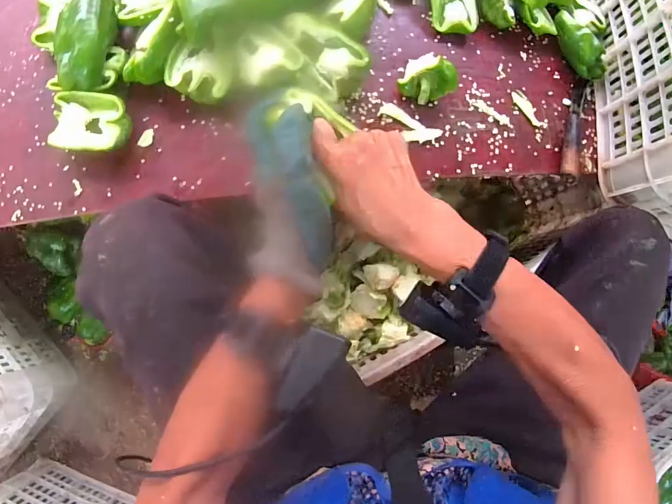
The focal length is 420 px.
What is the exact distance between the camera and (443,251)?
30.4 cm

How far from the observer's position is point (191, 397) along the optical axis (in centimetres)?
30.7

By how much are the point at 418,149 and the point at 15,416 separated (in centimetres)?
74.5

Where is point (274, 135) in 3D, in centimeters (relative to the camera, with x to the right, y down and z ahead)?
(-4.4, -8.7, 30.6)

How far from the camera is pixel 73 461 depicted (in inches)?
27.25

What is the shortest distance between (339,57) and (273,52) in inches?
3.04

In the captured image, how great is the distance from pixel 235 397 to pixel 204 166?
0.258 meters

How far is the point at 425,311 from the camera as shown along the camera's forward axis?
0.344 m

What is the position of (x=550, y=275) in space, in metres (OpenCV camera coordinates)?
(0.272, 0.029, 0.480)

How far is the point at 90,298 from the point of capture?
0.320m

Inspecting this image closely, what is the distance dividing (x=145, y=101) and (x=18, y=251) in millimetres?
584

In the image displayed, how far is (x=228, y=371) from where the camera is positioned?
30.5 cm

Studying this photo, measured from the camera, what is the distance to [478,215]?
2.387ft

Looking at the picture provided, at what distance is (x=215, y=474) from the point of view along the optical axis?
290mm

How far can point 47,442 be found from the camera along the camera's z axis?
680mm

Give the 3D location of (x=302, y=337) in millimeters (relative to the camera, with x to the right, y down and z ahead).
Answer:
(-25, 65, 317)
